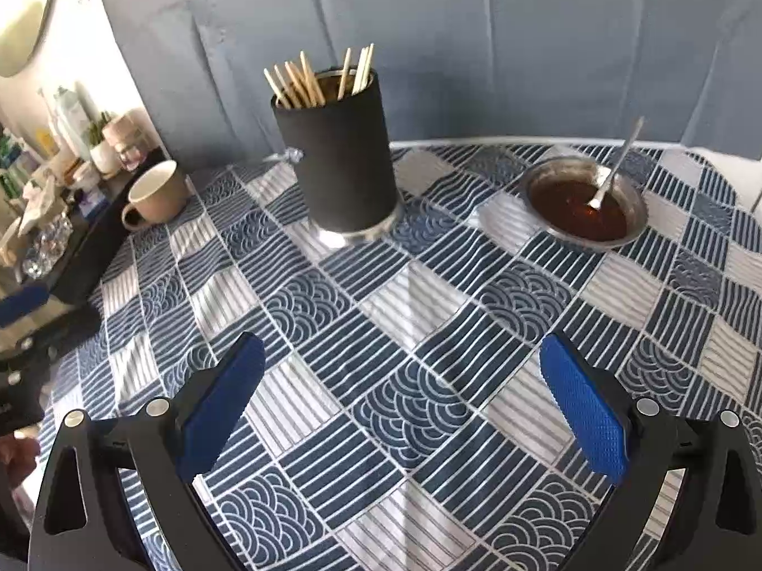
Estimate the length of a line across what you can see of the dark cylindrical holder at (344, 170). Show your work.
Real size ≈ 9.5 cm
Edge pixels: (294, 169), (387, 136)
Size in the image = sqrt((387 - 294)^2 + (169 - 136)^2) = 99 px
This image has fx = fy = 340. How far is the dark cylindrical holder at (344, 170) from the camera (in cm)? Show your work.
Distance = focal length * real size / size in the image = 340 * 9.5 / 99 = 32.6 cm
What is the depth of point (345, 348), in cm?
28.5
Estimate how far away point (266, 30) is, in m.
0.366
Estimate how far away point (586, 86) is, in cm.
36.7
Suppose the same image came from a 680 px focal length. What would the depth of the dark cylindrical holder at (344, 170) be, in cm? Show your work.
Distance = focal length * real size / size in the image = 680 * 9.5 / 99 = 65.3 cm
